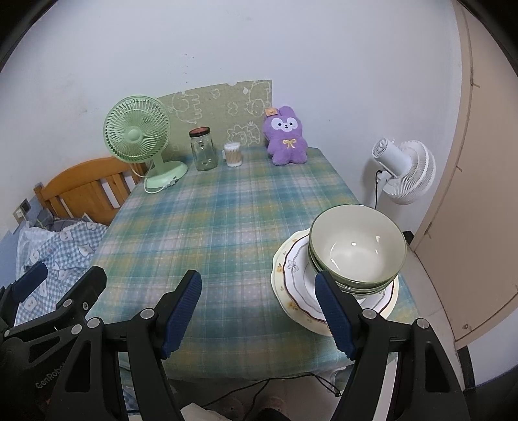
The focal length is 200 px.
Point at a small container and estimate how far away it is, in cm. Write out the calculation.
Pixel: (233, 154)
Opposite edges: (230, 142), (234, 167)
Span in pixels = sqrt((234 - 230)**2 + (167 - 142)**2) = 25 px
Actual span ~ 8.5 cm
Distance from the camera = focal length * actual span / span in pixels = 200 * 8.5 / 25 = 68.0 cm
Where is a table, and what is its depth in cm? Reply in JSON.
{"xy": [227, 227], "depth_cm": 44.0}
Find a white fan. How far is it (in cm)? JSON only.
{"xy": [405, 172], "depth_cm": 60.2}
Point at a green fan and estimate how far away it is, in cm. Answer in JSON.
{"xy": [138, 136], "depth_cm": 44.3}
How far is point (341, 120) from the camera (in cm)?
67.8
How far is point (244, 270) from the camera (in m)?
0.352
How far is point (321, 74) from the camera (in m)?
0.555
